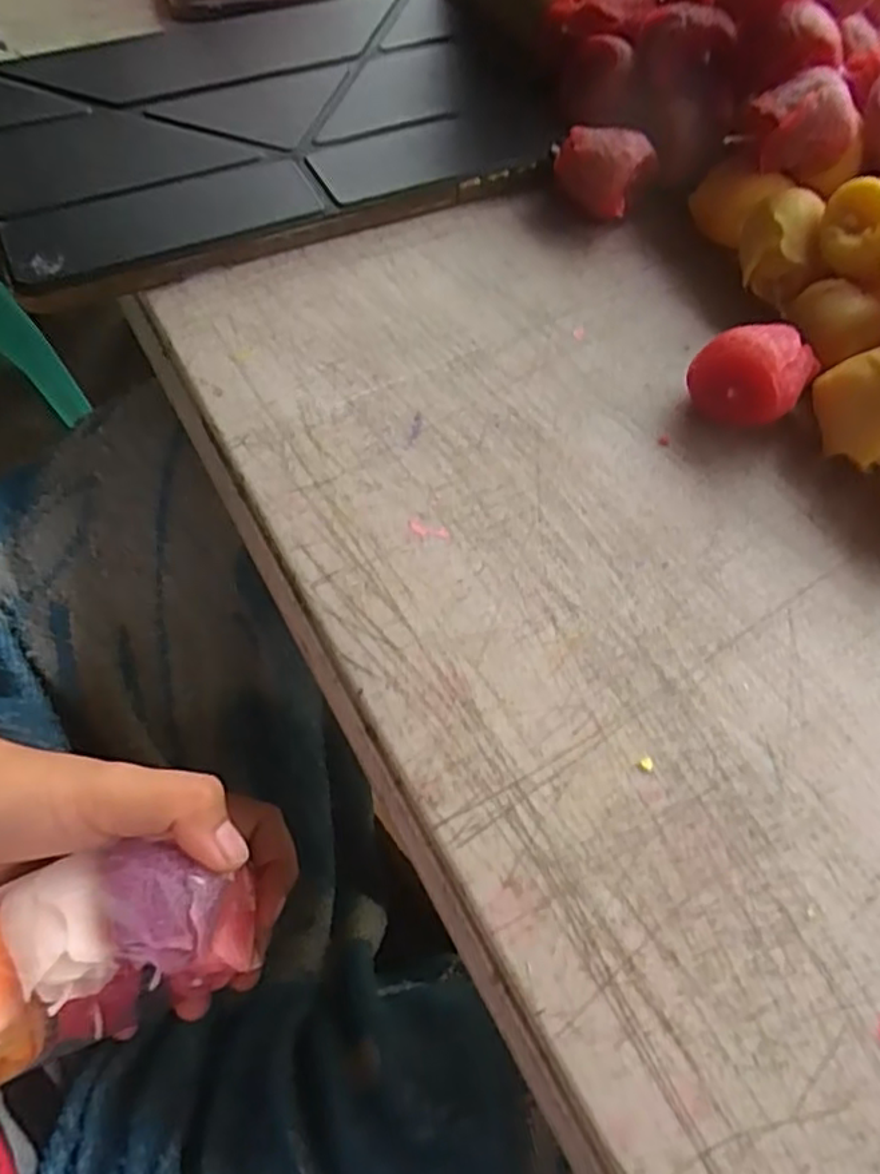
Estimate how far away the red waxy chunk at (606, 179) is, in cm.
34.3
